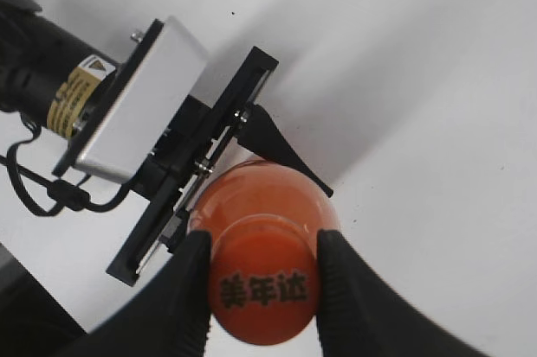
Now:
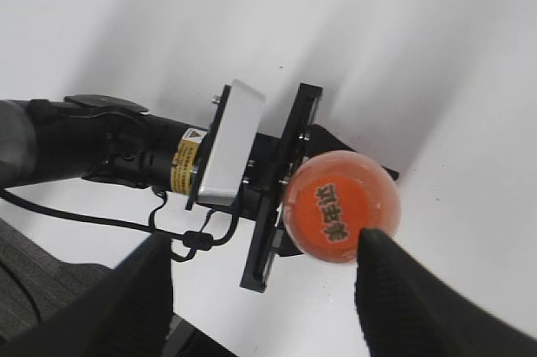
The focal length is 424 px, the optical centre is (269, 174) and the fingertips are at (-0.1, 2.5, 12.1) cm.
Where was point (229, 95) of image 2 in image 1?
[158, 35]
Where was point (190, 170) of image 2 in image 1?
[78, 113]
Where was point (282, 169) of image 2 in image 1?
[203, 148]
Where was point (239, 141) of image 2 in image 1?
[158, 107]
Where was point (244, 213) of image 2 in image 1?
[138, 187]
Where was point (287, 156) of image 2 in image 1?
[214, 133]
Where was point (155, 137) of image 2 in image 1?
[39, 53]
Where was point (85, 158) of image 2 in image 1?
out of view
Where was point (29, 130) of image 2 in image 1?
out of view
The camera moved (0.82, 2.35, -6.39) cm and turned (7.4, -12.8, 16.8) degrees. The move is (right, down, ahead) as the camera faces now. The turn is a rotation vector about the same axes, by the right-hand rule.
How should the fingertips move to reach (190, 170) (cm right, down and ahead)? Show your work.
In image 1: (78, 113)
Lens distortion: small
Without the rotation = (78, 113) rotated by (-7.4, 12.8, -16.8) degrees = (181, 210)
Shift in y = 210 - 170 = 40 px
Pixels from centre = 210 - 174 = 36 px
Depth = (focal length * move down - pixels from centre * move ahead) / shift = (424 * 2.35 - 36 * (-6.39)) / 40 = (996.4 - (-230.04)) / 40 = 1226.44 / 40 = 30.7 cm
Right of the camera = (x - centre x) * depth / focal length = (190 - 269) * 30.7 / 424 = -5.7 cm
Down from the camera = (y - centre y) * depth / focal length = (170 - 174) * 30.7 / 424 = -0.3 cm
From the fingertips = (right, down, depth) - fingertips = (-5.7, -0.3, 30.7) - (-0.1, 2.5, 12.1) = (-5.6, -2.8, 18.6) cm
Would the fingertips close on that exact spot? no
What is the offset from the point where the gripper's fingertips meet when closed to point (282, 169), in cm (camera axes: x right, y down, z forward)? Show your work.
In image 1: (203, 148)
Lens distortion: small
Without the rotation = (203, 148) rotated by (-7.4, 12.8, -16.8) degrees = (300, 209)
Shift in y = 209 - 169 = 40 px
Pixels from centre = 209 - 174 = 35 px
Depth = (focal length * move down - pixels from centre * move ahead) / shift = (424 * 2.35 - 35 * (-6.39)) / 40 = (996.4 - (-223.65)) / 40 = 1220.05 / 40 = 30.5 cm
Right of the camera = (x - centre x) * depth / focal length = (282 - 269) * 30.5 / 424 = 0.9 cm
Down from the camera = (y - centre y) * depth / focal length = (169 - 174) * 30.5 / 424 = -0.4 cm
From the fingertips = (right, down, depth) - fingertips = (0.9, -0.4, 30.5) - (-0.1, 2.5, 12.1) = (1.0, -2.9, 18.4) cm
Would the fingertips close on that exact spot? no
